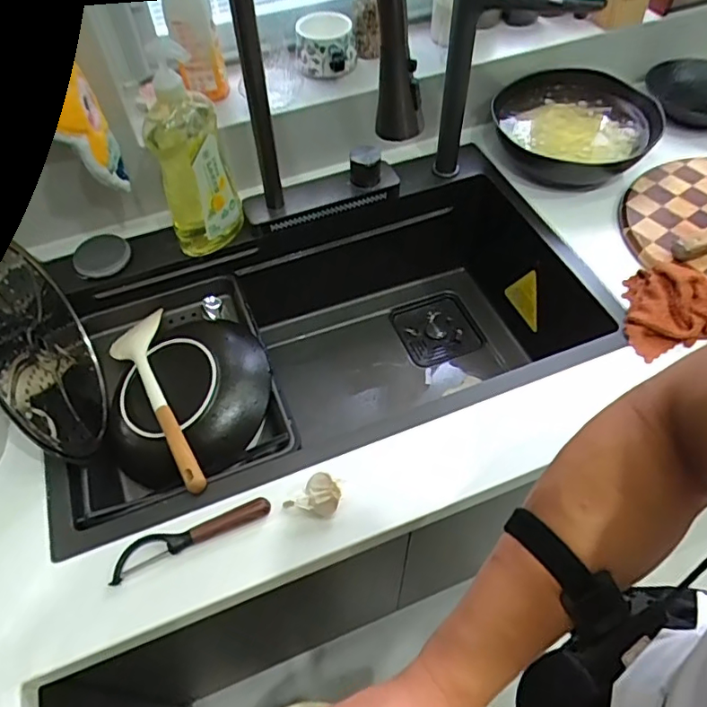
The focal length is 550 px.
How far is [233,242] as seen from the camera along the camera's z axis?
81.3cm

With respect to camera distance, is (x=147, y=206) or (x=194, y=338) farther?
(x=147, y=206)

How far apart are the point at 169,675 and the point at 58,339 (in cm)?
67.9

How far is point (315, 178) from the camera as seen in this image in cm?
85.9

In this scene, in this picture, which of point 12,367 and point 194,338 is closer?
point 12,367

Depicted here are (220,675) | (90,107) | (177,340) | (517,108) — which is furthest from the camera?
(220,675)

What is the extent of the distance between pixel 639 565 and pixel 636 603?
0.170 feet

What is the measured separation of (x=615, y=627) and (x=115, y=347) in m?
0.66

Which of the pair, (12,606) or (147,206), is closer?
(12,606)

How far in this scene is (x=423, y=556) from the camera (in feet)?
3.38

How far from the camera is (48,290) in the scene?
72.6 cm

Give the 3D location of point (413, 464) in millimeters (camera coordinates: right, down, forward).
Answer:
(82, 153, 762)

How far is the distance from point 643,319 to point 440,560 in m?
0.59

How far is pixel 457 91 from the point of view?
2.254 feet

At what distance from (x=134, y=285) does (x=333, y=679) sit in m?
0.87

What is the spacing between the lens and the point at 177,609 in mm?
524

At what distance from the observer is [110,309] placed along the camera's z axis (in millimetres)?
784

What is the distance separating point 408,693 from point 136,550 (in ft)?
1.07

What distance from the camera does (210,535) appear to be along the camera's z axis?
55.3 cm

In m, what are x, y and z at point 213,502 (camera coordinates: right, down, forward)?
(-0.145, 0.155, 0.574)

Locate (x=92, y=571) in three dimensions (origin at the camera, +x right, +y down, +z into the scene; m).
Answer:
(-0.258, 0.216, 0.545)

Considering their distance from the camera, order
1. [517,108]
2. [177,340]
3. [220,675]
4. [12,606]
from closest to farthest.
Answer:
[12,606] → [177,340] → [517,108] → [220,675]

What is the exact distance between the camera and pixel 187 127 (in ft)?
2.20
